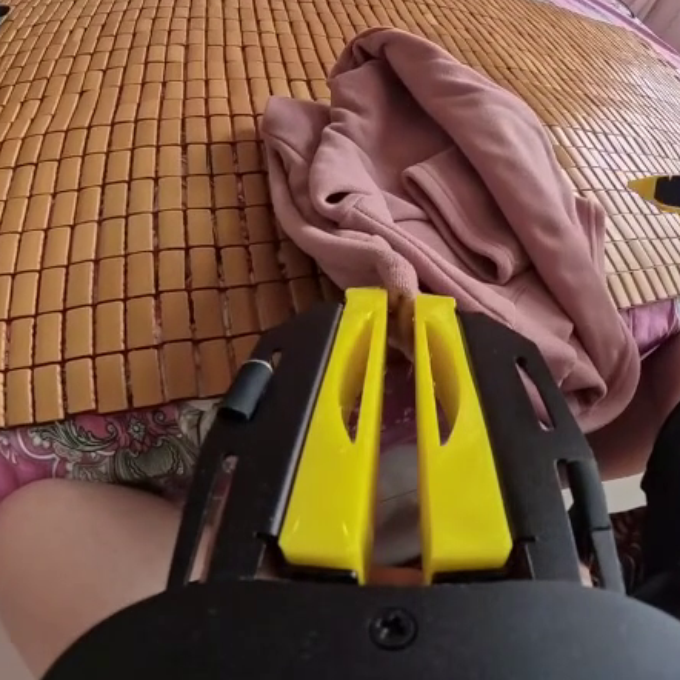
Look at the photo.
Prompt: Let me check the distance from the bamboo mat at (97, 151) to point (259, 60). I need it in centimetres. Not visible? Then just say 'absent'.
Response: 24.3 centimeters

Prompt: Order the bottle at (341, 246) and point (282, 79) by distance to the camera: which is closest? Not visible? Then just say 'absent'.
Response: absent

